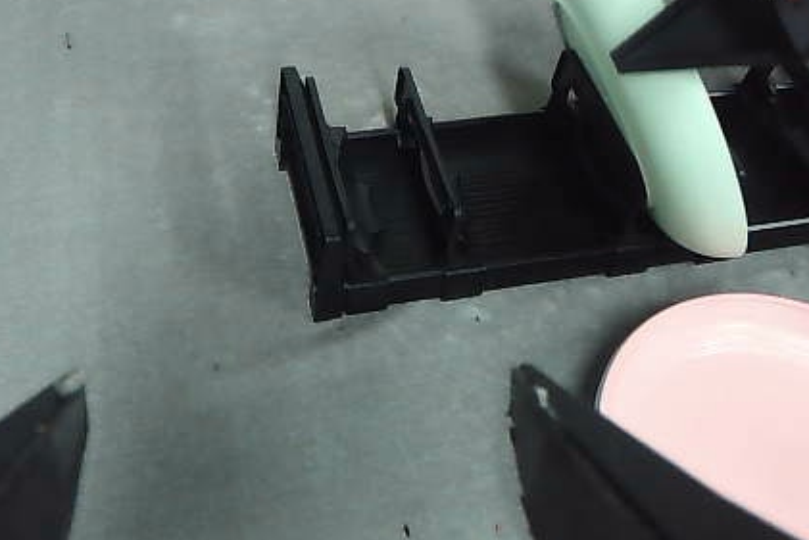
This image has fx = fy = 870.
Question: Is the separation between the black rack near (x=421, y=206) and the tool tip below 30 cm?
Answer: No.

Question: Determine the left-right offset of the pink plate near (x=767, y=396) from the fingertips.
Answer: Right by 24.0 cm.

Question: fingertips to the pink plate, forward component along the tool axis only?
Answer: Roughly 28.1 cm.

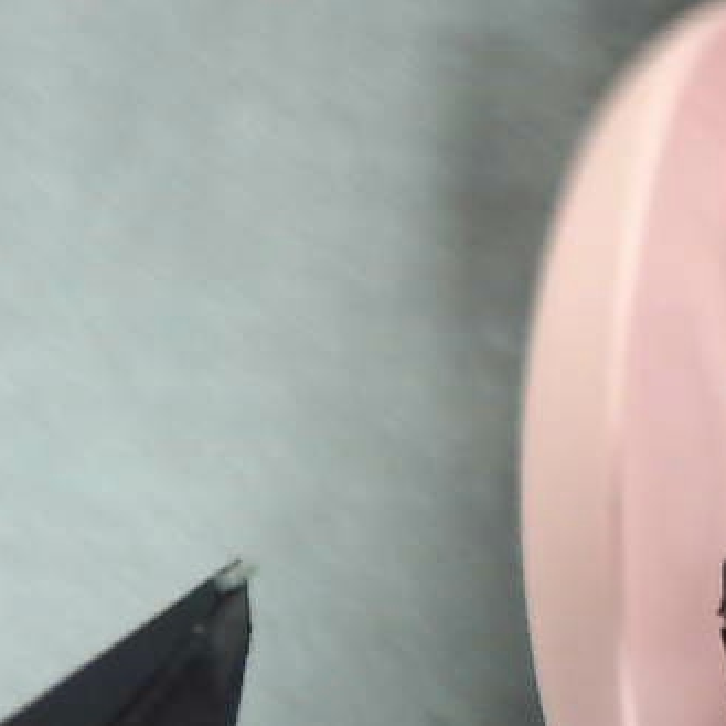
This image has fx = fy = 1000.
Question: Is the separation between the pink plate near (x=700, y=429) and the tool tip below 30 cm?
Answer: Yes.

